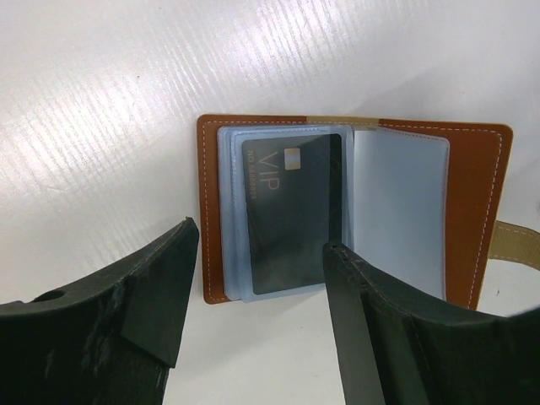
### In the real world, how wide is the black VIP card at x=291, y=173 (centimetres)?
Around 5.2 cm

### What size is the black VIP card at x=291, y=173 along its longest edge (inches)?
Around 3.3 in

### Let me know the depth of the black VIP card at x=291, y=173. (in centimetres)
Around 17.2 cm

